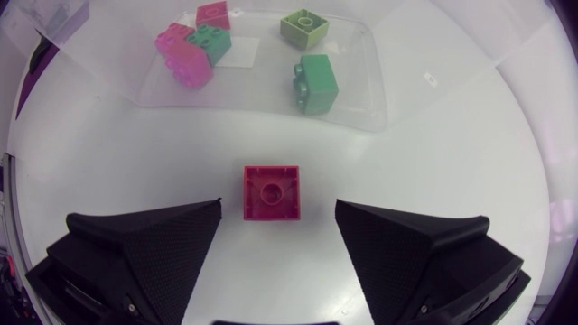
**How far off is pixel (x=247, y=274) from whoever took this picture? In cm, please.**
11.8 cm

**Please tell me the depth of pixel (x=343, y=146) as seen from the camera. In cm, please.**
14.6 cm

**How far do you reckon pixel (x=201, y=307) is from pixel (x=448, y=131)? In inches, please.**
10.4 in

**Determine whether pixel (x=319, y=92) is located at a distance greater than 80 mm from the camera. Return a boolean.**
True

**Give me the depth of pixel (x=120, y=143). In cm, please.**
14.3 cm

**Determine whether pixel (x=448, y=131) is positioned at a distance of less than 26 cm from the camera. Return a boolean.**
True

